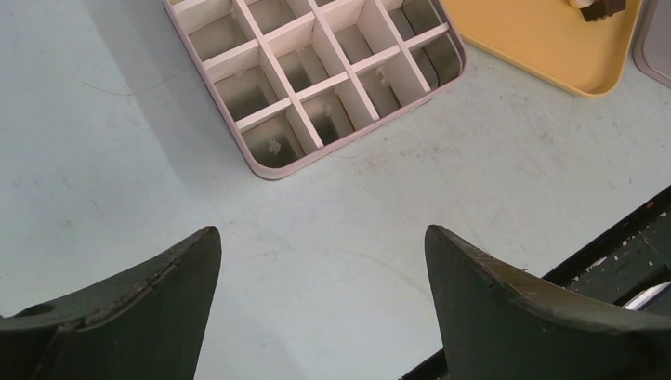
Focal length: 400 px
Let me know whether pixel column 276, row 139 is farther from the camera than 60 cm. no
